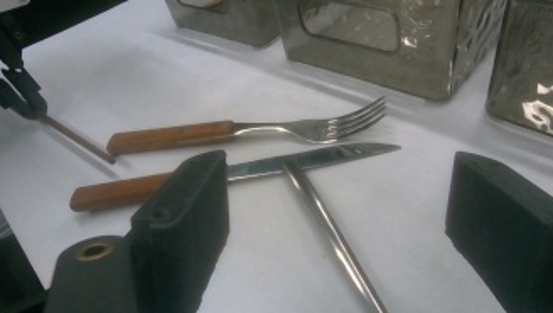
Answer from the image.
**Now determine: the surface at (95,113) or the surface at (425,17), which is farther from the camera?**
the surface at (95,113)

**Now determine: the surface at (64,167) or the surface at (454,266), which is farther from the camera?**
the surface at (64,167)

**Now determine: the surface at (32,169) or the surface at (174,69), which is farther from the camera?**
the surface at (174,69)

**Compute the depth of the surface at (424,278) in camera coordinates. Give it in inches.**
around 6.4 in

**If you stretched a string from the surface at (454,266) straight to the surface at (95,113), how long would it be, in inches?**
around 12.1 in

